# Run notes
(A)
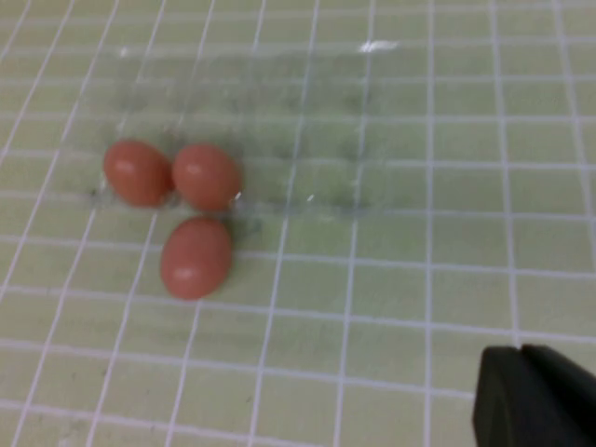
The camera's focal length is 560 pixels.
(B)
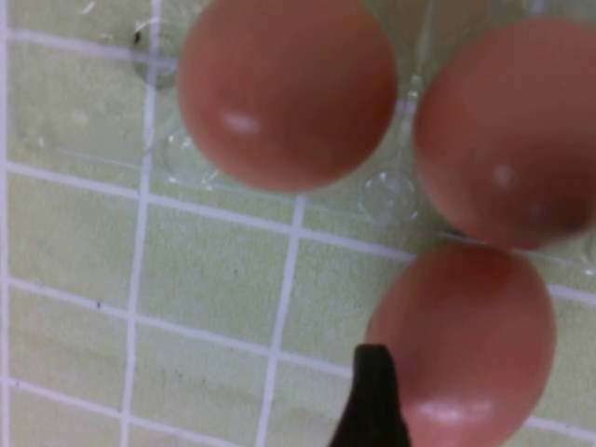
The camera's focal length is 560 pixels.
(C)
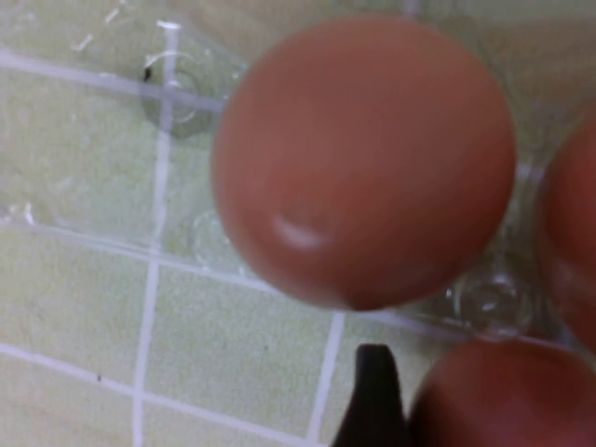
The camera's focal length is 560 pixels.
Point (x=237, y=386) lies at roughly 5.7 inches from the camera.
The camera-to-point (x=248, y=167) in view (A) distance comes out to 16.1 inches.
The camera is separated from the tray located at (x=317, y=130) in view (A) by 16.3 inches.
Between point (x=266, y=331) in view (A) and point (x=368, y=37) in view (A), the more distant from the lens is point (x=368, y=37) in view (A).
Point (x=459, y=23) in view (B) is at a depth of 5.3 inches.
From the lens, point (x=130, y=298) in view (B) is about 7.0 inches away.
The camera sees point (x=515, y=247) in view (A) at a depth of 13.7 inches.
